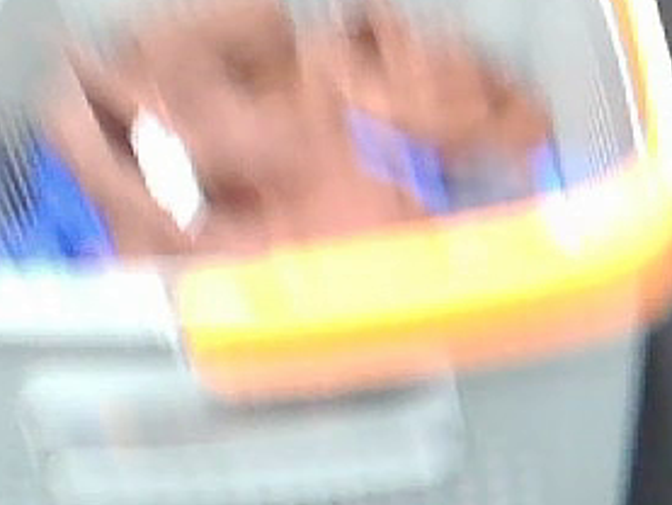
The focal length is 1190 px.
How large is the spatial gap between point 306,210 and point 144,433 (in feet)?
0.567

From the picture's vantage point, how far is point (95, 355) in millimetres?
313

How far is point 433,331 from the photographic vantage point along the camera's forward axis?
30.3cm

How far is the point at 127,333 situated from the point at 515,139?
31.3cm

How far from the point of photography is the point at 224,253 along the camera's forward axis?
47.8 cm

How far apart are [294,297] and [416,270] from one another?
0.104 feet

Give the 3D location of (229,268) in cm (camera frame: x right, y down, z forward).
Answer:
(-4.2, 0.6, 47.7)

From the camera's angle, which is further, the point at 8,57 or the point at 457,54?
the point at 457,54

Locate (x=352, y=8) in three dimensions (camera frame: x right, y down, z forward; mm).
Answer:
(9, -128, 636)

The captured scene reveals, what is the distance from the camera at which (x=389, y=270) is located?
30.8 centimetres

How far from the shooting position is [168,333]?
0.304m

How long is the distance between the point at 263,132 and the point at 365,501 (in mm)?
296

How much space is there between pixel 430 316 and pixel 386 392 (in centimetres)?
3.0

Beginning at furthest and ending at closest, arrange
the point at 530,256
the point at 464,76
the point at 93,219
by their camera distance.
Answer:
the point at 464,76, the point at 93,219, the point at 530,256

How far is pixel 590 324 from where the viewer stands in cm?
31.2

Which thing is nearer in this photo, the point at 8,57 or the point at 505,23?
the point at 8,57

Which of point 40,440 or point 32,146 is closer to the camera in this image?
point 40,440

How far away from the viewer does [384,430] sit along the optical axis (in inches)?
13.28

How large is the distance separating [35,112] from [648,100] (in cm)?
31.6

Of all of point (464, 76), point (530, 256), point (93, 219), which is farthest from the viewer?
point (464, 76)

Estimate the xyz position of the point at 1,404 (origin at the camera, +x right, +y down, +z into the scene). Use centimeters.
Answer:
(-8.9, 4.1, 32.9)

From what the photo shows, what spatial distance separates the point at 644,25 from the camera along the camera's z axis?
38.0cm

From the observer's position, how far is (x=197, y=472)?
34.2cm
